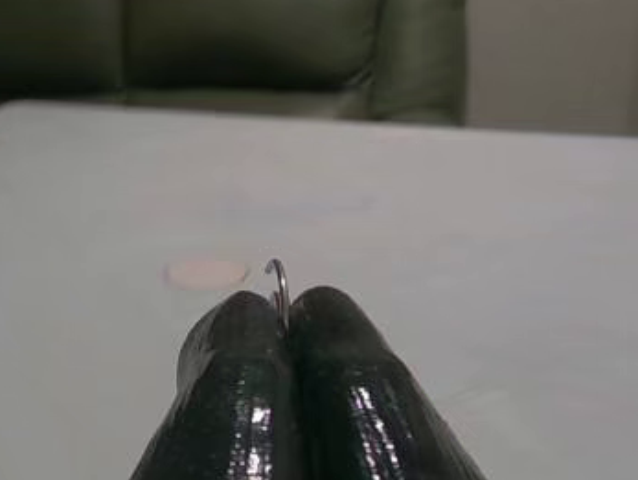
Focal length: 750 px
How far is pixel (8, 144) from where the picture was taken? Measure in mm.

803 mm.

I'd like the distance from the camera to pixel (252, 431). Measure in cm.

Close to 6.5 cm.

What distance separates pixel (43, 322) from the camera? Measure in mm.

353 mm, roughly.

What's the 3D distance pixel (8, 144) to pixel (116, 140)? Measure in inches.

Straight line: 4.8 in.

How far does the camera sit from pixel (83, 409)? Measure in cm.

It's roughly 28.8 cm from the lens.

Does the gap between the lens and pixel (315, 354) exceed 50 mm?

yes

